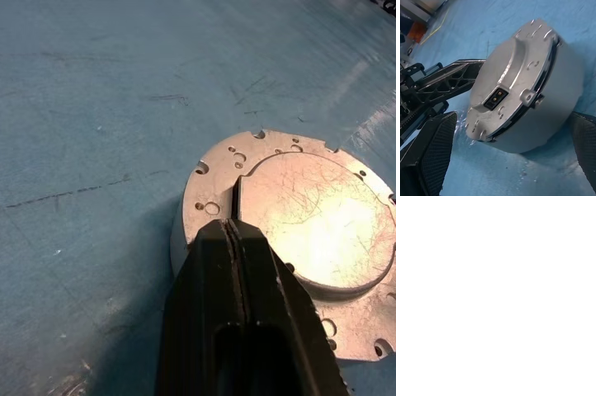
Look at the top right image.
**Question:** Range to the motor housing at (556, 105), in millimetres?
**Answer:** 85 millimetres.

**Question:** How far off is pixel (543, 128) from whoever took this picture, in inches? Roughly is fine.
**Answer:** 4 inches.

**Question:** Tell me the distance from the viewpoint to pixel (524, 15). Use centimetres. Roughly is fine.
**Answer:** 21 centimetres.

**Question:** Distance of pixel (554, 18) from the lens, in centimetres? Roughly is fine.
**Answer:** 17 centimetres.

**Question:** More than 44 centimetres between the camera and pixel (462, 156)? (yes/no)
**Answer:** No.

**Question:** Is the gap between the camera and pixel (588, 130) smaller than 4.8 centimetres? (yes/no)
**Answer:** No.

